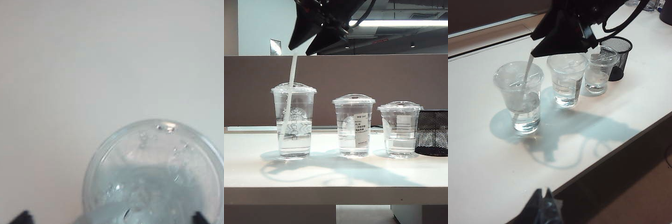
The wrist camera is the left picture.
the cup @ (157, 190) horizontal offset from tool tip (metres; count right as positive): +0.02
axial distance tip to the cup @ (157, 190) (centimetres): 6
